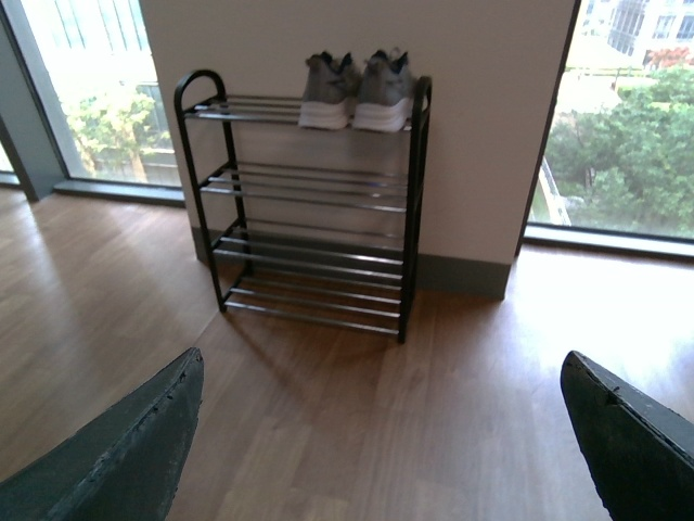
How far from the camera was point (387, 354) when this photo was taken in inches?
39.69

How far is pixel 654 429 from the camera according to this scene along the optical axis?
0.239 ft

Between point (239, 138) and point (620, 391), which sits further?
point (239, 138)

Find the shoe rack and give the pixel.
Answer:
(309,177)

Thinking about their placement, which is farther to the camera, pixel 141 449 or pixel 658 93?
pixel 658 93

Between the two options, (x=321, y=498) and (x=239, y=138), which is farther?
(x=239, y=138)

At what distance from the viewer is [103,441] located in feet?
0.227

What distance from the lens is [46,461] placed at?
6.4cm

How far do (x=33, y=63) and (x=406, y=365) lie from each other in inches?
71.98

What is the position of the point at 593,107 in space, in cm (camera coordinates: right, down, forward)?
(72.0, -46.1, 125.1)

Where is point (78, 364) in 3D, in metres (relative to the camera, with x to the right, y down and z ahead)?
(-0.633, 0.232, 1.008)

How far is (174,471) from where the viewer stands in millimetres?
86

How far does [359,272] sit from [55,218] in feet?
4.066

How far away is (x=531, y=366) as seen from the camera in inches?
38.11

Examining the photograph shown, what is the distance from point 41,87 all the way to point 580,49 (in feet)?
6.407

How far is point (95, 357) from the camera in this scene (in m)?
1.023

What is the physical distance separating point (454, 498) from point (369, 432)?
0.632 ft

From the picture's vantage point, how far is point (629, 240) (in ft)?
4.569
